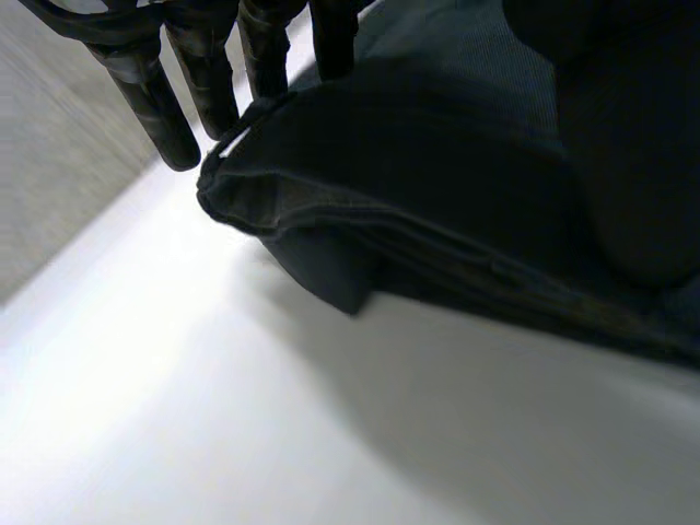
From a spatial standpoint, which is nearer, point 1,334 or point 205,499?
point 205,499

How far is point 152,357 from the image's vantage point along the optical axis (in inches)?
9.36

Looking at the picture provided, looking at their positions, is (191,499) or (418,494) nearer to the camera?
(418,494)

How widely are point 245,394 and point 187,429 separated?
0.104 feet

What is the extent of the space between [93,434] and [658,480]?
241 millimetres

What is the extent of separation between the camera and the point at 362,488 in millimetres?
137

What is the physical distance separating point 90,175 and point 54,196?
0.048 m

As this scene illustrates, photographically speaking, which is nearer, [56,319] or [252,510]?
[252,510]

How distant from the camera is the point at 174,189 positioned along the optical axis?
1.402 ft

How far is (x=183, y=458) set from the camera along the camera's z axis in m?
0.177

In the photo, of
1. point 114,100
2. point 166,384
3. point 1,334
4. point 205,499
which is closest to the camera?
point 205,499

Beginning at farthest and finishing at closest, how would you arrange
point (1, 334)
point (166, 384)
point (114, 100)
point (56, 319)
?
point (114, 100), point (1, 334), point (56, 319), point (166, 384)

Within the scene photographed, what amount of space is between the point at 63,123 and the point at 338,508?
0.556 meters

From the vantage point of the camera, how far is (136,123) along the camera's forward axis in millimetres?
551

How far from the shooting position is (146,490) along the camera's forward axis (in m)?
0.176

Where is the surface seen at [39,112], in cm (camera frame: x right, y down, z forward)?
(-35.8, -17.7, 48.9)

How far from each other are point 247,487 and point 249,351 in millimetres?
60

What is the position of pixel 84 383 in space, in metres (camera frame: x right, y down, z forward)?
(-0.163, 0.072, 0.260)

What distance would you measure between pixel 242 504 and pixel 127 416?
0.317 feet

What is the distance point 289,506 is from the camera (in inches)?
5.70

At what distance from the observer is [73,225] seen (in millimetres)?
536

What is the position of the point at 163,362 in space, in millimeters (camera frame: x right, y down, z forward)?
(-101, 52, 229)

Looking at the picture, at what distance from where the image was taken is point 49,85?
1.604 ft
